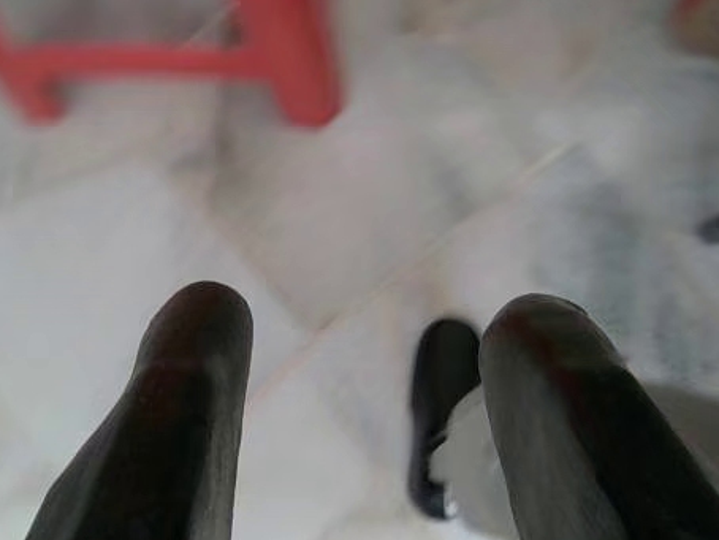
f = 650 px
<question>Along the viewing direction, how far away is point (165, 339)? (in mm) No need to be exact. Just the number.</question>
<answer>84</answer>
<question>Point (162, 122) — depth? (in mm) No need to be exact. Just the number.</question>
<answer>663</answer>
<question>Report the depth value at point (41, 140). (in mm) No need to be exact. Just the number.</question>
<answer>660</answer>
<question>How far away does point (219, 179) sit from the point where this was shot? (in mm) No need to be exact. Just the number.</question>
<answer>658</answer>
<question>If you measured from the camera, would point (292, 439) or point (556, 344) be closer?</question>
<answer>point (556, 344)</answer>
<question>What distance separates point (162, 122) from point (292, 439)? (in mm) No need to be exact. Just the number.</question>
<answer>354</answer>
<question>How far off is point (448, 320) from whoever took this picture? (in mm) No need to be exact. Just the number.</question>
<answer>644</answer>
